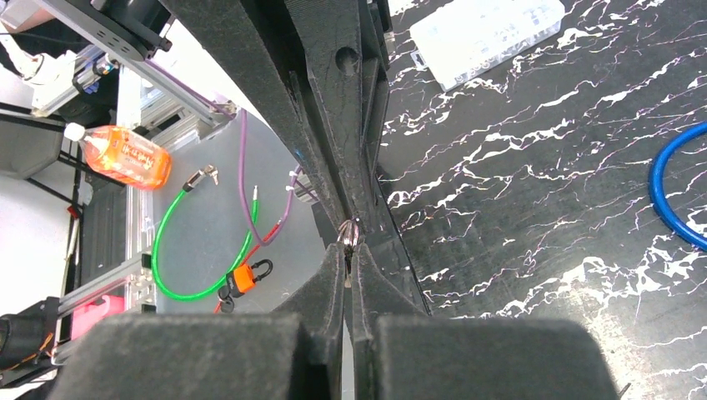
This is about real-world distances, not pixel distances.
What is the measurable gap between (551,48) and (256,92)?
1.872 feet

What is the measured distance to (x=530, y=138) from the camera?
513 mm

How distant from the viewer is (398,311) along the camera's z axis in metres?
0.081

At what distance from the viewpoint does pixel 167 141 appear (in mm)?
882

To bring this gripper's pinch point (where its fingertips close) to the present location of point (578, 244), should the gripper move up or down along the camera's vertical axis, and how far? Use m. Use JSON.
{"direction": "down", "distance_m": 0.031}

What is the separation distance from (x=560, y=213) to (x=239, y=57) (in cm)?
46.3

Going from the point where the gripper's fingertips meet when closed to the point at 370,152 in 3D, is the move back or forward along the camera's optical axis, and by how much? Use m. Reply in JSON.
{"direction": "forward", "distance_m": 0.026}

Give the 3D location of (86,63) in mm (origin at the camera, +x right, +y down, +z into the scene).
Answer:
(-826, -432, 1102)

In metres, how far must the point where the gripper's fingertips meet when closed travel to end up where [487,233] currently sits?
0.390

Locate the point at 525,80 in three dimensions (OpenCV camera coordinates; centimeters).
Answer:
(26.1, -18.8, 54.6)

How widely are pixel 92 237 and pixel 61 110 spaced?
131.2cm

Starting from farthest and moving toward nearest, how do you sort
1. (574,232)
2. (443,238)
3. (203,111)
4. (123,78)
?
(123,78), (203,111), (443,238), (574,232)

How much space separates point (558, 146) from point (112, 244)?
2.356 m

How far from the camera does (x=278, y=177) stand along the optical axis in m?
0.686

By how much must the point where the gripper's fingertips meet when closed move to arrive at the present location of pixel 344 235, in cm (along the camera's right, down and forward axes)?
(-0.2, -0.5, 0.7)

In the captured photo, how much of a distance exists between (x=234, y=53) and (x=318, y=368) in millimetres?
104

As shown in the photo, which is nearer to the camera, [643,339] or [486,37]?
[643,339]

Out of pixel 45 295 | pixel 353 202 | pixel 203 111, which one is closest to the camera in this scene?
pixel 353 202

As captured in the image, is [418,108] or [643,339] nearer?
[643,339]

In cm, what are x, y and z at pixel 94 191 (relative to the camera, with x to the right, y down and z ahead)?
(-173.4, -8.3, 239.2)

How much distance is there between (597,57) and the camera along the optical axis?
1.682ft

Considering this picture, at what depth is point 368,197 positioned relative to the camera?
156 mm

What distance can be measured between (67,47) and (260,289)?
3.764 ft

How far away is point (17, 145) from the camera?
1.902 meters

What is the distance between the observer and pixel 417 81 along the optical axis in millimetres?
631

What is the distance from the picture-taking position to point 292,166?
681 mm
